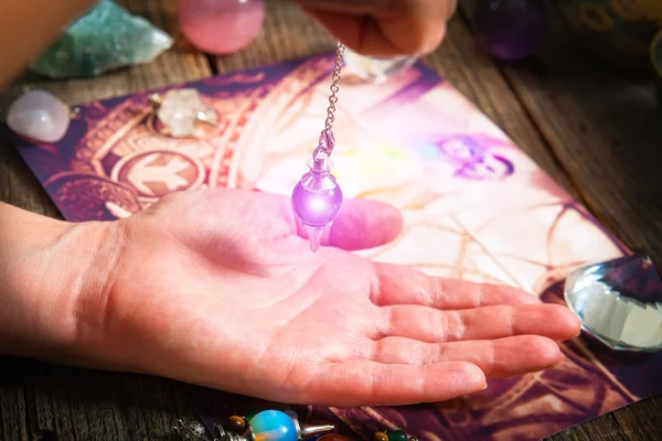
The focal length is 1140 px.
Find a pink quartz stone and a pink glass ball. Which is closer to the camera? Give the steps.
Pink quartz stone: pixel (39, 117), depth ≈ 49.6 cm
Pink glass ball: pixel (317, 201), depth ≈ 41.6 cm
Compare the depths: 41.6 < 49.6
Answer: pink glass ball
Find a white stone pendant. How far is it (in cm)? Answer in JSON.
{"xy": [183, 113], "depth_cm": 52.1}
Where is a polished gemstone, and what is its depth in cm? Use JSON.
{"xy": [376, 66], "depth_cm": 55.7}
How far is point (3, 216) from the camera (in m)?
0.443
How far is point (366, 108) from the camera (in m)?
0.546
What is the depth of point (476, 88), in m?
0.571
